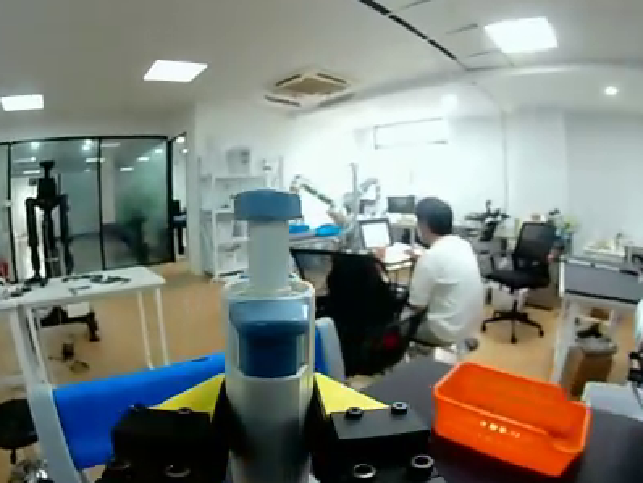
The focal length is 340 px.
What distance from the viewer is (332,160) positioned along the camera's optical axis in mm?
6097

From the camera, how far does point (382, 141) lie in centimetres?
633.8

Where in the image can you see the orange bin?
(509, 415)

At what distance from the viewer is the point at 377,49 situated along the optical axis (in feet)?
9.916

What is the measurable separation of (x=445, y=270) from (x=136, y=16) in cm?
277.4

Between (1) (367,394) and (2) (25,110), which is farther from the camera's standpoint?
(2) (25,110)

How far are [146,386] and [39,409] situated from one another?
90mm

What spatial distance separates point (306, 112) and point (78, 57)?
352.0 cm

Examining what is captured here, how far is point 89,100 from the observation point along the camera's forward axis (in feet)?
11.767

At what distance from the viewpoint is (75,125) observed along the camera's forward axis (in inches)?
167.54

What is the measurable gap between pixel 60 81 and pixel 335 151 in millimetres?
4637

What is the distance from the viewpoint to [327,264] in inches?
57.04

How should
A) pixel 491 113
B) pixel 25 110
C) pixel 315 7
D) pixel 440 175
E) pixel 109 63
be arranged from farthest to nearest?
pixel 440 175, pixel 491 113, pixel 25 110, pixel 109 63, pixel 315 7

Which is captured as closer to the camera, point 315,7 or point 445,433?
point 445,433

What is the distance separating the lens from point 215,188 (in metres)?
4.587

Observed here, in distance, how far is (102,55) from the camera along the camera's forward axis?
7.989ft

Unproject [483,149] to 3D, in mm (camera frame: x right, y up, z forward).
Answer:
(2588, 1425, 4844)

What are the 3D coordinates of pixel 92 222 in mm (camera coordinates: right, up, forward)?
(-3686, 341, 4692)
